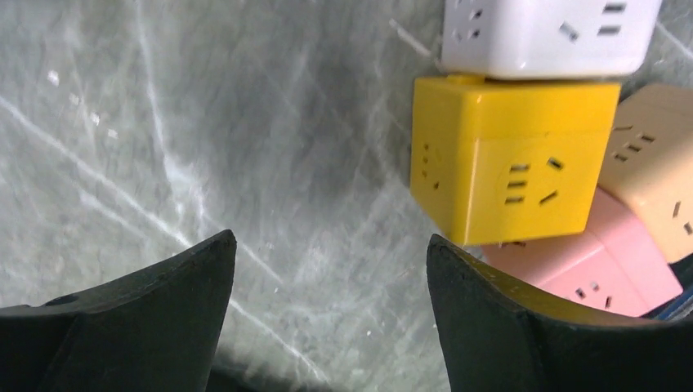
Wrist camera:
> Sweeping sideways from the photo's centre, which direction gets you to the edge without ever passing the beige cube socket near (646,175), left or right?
left
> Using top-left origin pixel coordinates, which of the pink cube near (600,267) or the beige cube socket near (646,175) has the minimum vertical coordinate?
the beige cube socket
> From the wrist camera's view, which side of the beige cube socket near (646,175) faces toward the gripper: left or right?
left
